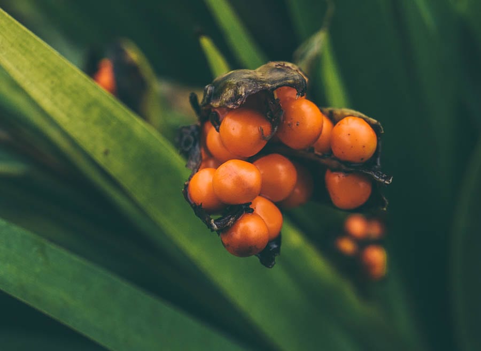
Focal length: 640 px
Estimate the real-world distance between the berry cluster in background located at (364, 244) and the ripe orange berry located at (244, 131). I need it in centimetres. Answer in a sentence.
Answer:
The segment joining the berry cluster in background located at (364, 244) and the ripe orange berry located at (244, 131) has a length of 8.4 cm.
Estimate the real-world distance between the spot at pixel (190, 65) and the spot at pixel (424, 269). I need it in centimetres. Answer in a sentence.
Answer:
The segment joining the spot at pixel (190, 65) and the spot at pixel (424, 269) has a length of 11.1 cm.
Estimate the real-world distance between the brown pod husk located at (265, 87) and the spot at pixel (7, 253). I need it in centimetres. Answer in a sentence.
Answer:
The segment joining the brown pod husk located at (265, 87) and the spot at pixel (7, 253) has a length of 6.6 cm.
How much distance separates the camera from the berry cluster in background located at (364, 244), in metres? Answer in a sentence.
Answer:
The berry cluster in background located at (364, 244) sits 0.176 m from the camera.
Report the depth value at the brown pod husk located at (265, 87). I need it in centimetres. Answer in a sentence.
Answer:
Measured from the camera, the brown pod husk located at (265, 87) is 10.3 cm away.
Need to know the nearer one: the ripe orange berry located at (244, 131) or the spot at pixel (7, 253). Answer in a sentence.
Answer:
Of the two, the ripe orange berry located at (244, 131) and the spot at pixel (7, 253), the one nearest the camera is the ripe orange berry located at (244, 131).
